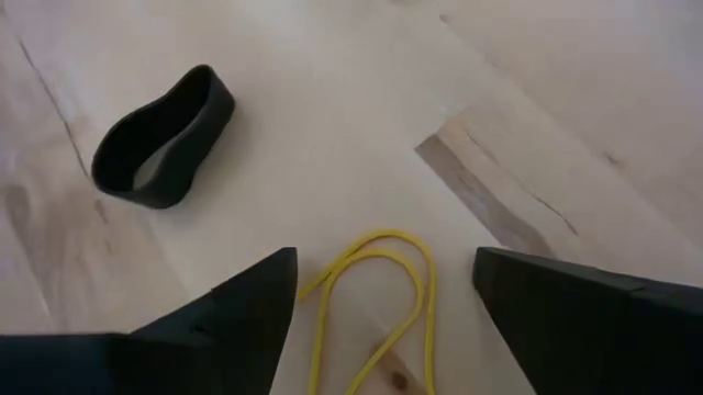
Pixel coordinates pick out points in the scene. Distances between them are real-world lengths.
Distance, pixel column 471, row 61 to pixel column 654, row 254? About 84 mm.
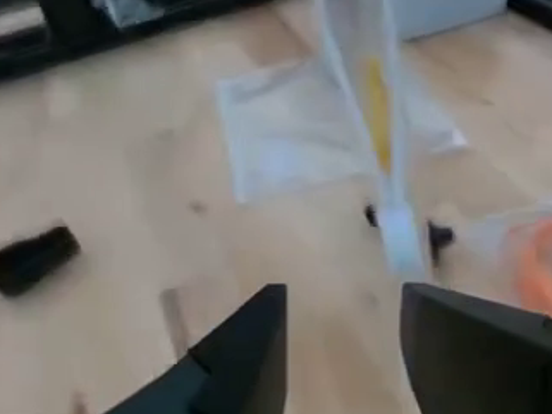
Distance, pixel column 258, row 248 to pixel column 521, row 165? About 171 mm.
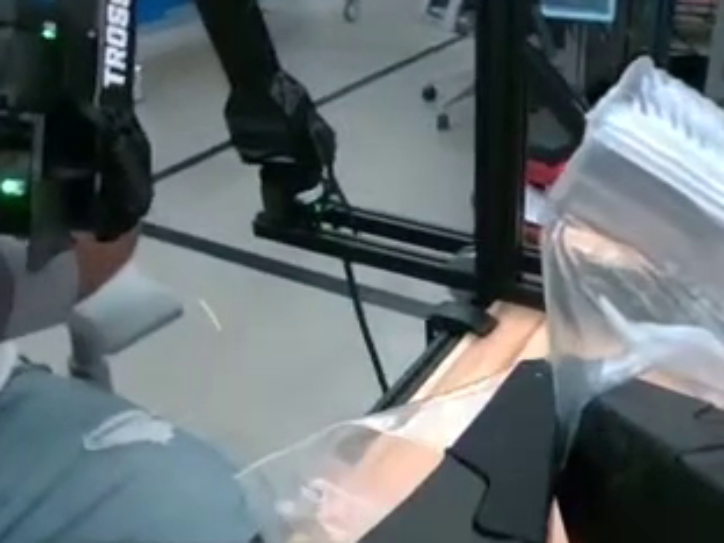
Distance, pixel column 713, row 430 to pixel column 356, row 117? About 3209 mm.
